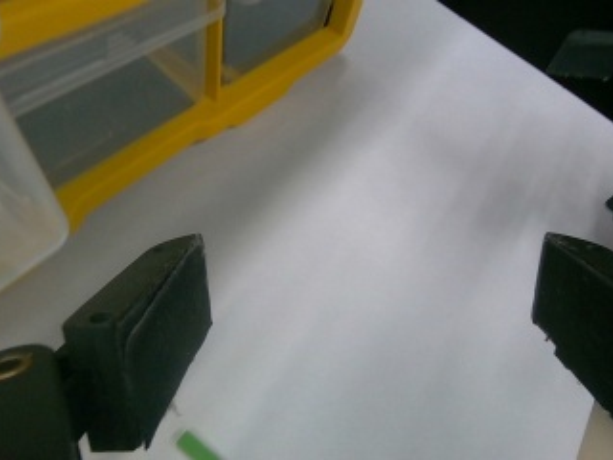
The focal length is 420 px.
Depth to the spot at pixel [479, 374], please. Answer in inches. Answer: 9.4 inches
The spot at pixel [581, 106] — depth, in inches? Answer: 15.0 inches
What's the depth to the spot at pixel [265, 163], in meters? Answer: 0.276 meters
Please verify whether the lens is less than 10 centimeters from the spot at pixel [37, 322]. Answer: no
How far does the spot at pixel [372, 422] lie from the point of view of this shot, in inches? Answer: 8.4 inches
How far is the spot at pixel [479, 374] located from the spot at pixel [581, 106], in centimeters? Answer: 29.7 centimeters
